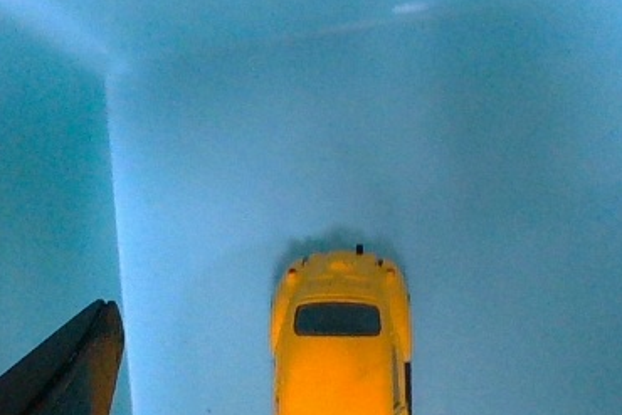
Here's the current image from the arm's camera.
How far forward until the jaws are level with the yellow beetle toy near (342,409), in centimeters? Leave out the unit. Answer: 5.4
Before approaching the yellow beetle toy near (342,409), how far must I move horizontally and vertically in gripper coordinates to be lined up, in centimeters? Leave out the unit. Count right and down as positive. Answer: [-0.3, 8.7]
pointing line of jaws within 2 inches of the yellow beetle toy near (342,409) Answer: nope
